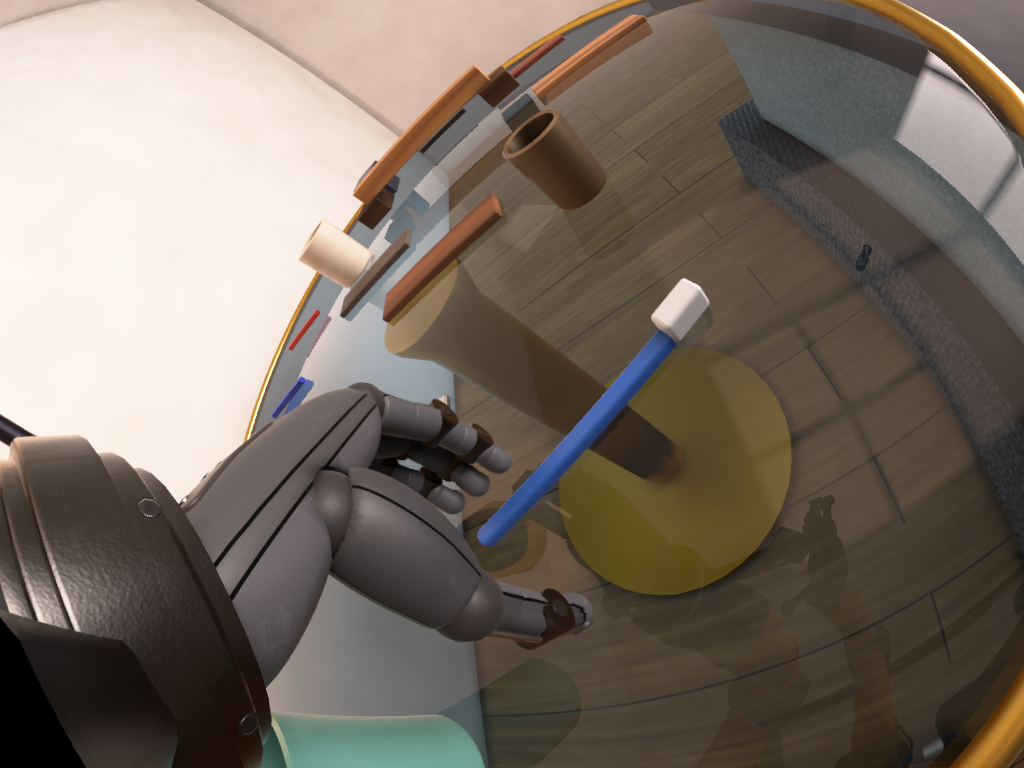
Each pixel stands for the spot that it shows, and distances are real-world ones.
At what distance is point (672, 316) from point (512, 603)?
0.371 ft

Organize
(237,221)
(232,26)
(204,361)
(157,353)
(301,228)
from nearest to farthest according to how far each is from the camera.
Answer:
(157,353), (204,361), (237,221), (301,228), (232,26)

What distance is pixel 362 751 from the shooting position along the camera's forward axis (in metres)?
0.100

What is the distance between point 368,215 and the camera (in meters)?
0.574

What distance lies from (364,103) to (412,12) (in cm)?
74.5

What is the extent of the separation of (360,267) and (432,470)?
0.446m

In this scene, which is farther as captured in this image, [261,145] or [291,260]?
[261,145]

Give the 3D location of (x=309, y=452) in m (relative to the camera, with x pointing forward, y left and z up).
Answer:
(0.076, 0.040, -0.014)

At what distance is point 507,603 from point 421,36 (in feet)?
10.298

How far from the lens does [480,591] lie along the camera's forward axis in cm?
8.5

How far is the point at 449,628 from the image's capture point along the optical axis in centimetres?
8.1

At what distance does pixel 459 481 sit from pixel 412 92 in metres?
3.105

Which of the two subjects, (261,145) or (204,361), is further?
(261,145)

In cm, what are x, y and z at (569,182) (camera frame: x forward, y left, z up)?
(22.6, -3.4, 11.8)

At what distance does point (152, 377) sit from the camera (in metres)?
0.686

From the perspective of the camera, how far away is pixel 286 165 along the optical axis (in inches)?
56.01

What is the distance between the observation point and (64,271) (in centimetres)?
54.9

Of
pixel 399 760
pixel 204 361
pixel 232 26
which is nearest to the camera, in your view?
pixel 399 760

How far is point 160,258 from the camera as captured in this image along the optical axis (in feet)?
2.640

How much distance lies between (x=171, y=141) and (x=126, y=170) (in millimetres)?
274

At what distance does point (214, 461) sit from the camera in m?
0.733

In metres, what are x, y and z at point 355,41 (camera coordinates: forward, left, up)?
(2.008, 1.045, 2.288)

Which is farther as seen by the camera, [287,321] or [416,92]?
[416,92]
